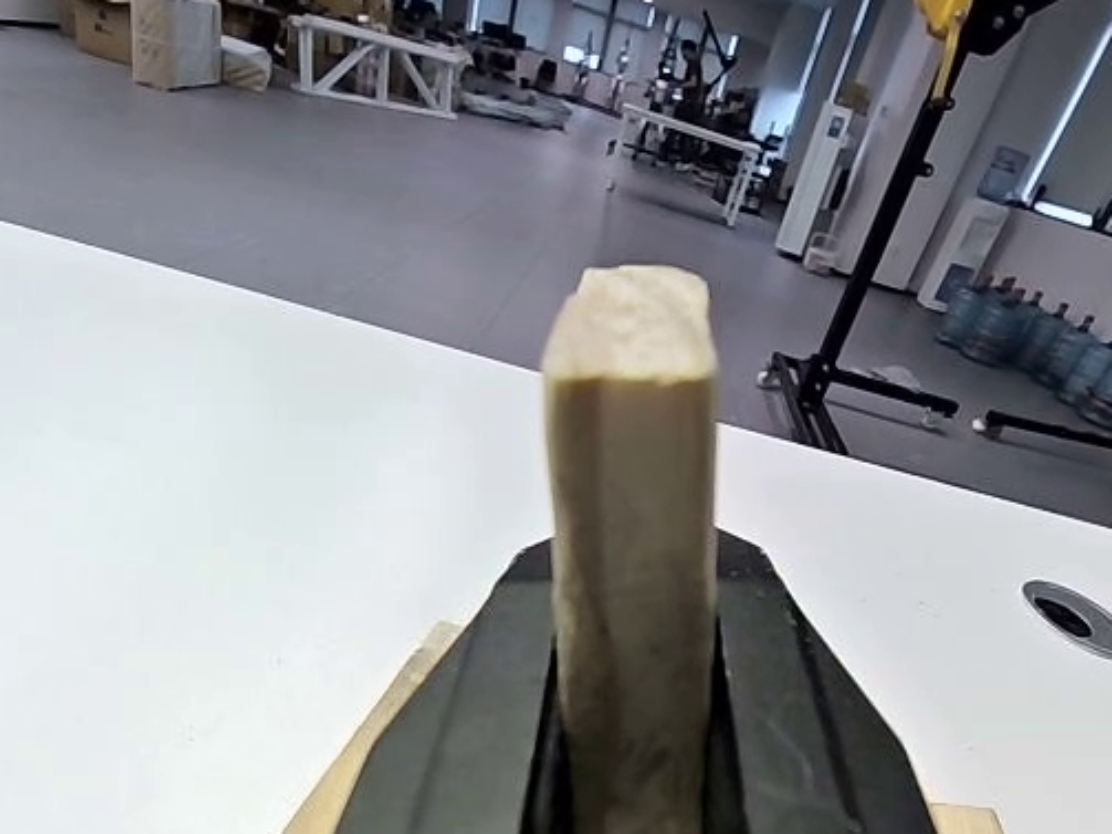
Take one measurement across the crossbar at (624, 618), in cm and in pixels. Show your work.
Real span ≈ 1.4 cm
Opposite edges: (553, 618), (715, 618)
Span in pixels = 715 − 553 = 162 px
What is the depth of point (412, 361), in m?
0.398
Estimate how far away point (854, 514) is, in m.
0.390
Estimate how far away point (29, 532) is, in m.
0.220
